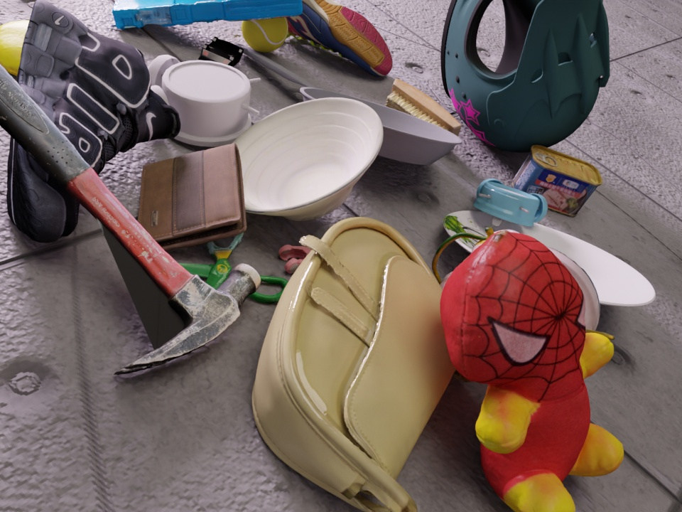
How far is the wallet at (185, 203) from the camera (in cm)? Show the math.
Endpoints: (138, 213), (243, 190)
Actual span ≈ 10.1 cm
Apparent span = √((243 − 138)² + (213 − 190)²) = 107 px
Focal length ≈ 650 px
Distance from the camera = focal length × actual span ÷ apparent span = 650 × 10.1 ÷ 107 = 61.4 cm
